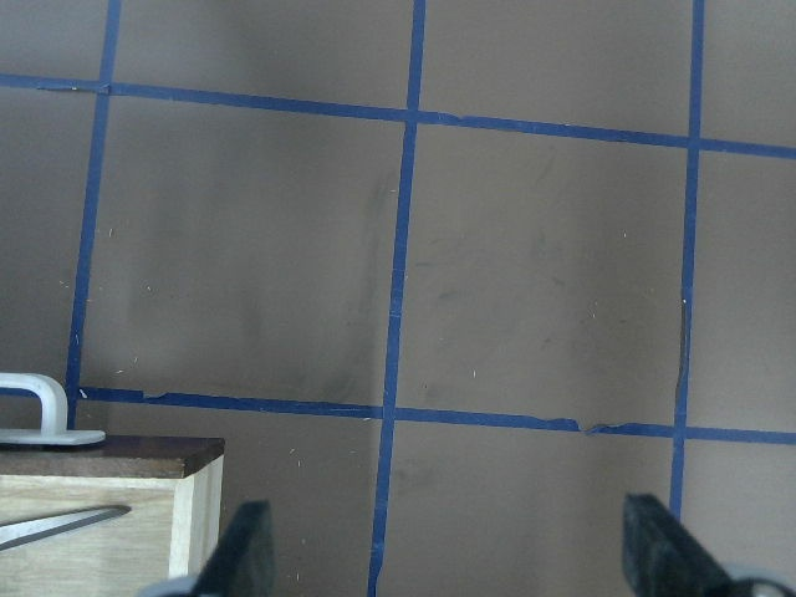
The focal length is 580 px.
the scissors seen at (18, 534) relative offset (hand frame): 9.0 in to the left, then 3.5 in down, then 5.9 in forward
